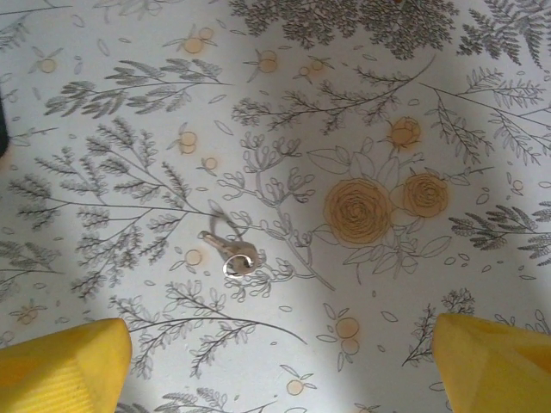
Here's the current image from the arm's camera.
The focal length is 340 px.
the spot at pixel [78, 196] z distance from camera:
7.6 in.
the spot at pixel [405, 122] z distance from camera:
8.0 in.
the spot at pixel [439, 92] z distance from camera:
8.1 in.
